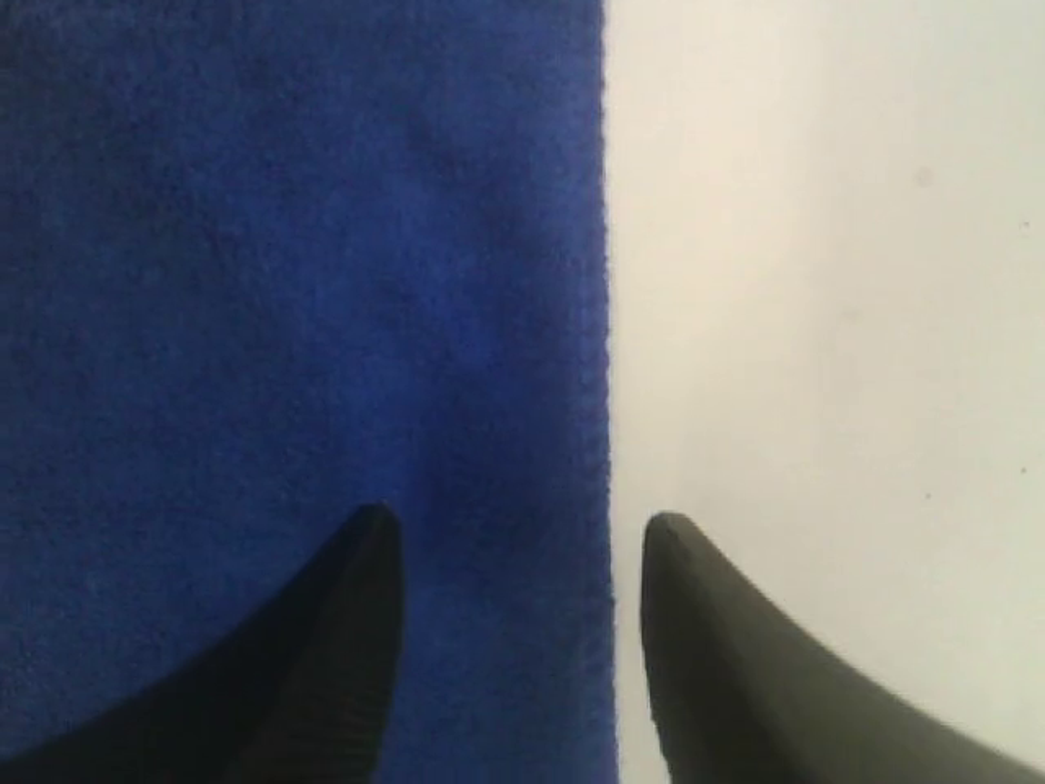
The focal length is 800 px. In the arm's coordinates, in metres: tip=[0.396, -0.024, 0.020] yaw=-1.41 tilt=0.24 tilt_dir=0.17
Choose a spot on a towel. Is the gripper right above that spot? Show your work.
Towel: pixel (302, 249)
Where the gripper would land: (516, 552)
Gap right in the picture ≈ -0.033 m
Gap up in the picture ≈ 0.047 m
Picture right, in the arm's axes = (cos(yaw), sin(yaw)) = (cos(-1.41), sin(-1.41)) = (0.160, -0.987)
Picture up, in the arm's axes = (-sin(yaw), cos(yaw)) = (0.987, 0.160)
Move = gap right × picture right + gap up × picture up = -0.033 × (0.160, -0.987) + 0.047 × (0.987, 0.160) = (0.041, 0.040) m
New position = tip + move = (0.396, -0.024) + (0.041, 0.040) = (0.437, 0.016) m
Length of the move = √(0.041² + 0.040²) = 0.057 m
Lined up (within 0.02 m)? 0.057 ≥ 0.02, so no
